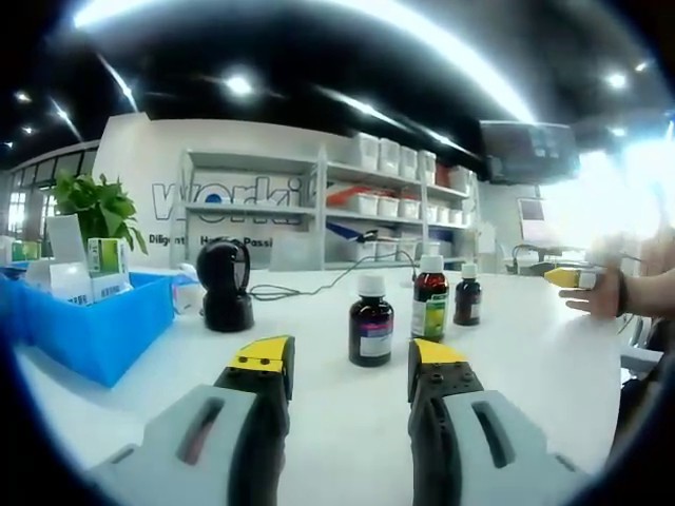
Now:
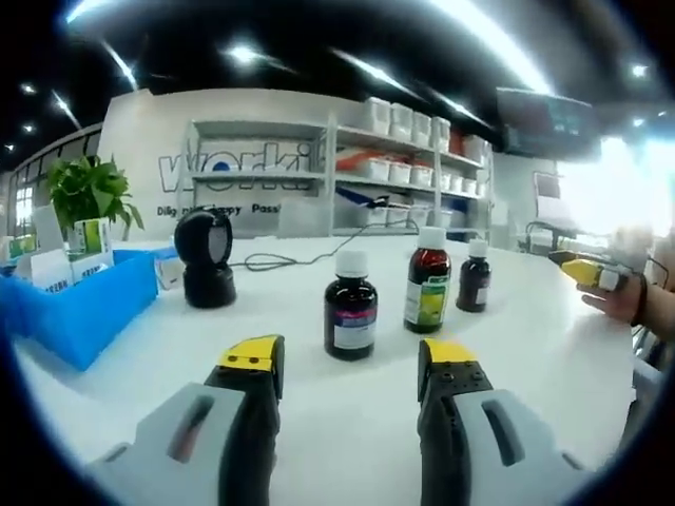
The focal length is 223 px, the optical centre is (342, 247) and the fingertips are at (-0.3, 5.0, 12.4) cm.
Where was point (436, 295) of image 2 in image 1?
[438, 310]
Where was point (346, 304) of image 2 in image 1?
[369, 319]
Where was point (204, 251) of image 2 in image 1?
[227, 276]
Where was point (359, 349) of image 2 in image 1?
[379, 357]
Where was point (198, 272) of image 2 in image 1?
[219, 298]
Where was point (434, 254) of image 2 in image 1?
[434, 277]
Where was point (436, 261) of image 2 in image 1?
[436, 283]
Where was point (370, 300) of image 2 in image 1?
[388, 315]
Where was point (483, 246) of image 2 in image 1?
[473, 269]
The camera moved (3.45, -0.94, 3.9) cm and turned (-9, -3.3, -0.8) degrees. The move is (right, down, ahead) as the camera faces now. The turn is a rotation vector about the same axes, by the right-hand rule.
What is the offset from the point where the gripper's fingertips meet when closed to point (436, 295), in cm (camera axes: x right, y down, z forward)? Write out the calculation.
In image 1: (438, 310)
Lens distortion: too large to triangulate
Estimated depth ≈ 20.9 cm
Right of the camera ≈ 9.5 cm
Down from the camera ≈ 4.9 cm
From the fingertips = (right, down, depth) - fingertips = (9.5, 4.9, 20.9) - (-0.3, 5.0, 12.4) = (9.8, -0.1, 8.5) cm
Would the fingertips close on that exact spot? no
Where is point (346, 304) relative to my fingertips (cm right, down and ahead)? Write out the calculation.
In image 1: (369, 319)
Lens distortion: small
Corrected for the turn = (369, 319) rotated by (9, 3.3, 0.8) degrees = (380, 283)
Parallax in x = 380 - 346 = 34 px
Pixels from centre = 380 - 342 = 38 px
Depth = (focal length × move right - pixels from centre × move ahead) / parallax = (223 × 3.45 - 38 × 3.9) / 34 = (769.35 - 148.2) / 34 = 621.15 / 34 = 18.3 cm
Right of the camera = (x - centre x) × depth / focal length = (346 - 342) × 18.3 / 223 = 0.3 cm
Down from the camera = (y - centre y) × depth / focal length = (304 - 247) × 18.3 / 223 = 4.7 cm
From the fingertips = (right, down, depth) - fingertips = (0.3, 4.7, 18.3) - (-0.3, 5.0, 12.4) = (0.6, -0.3, 5.9) cm
Would the fingertips close on that exact spot? no
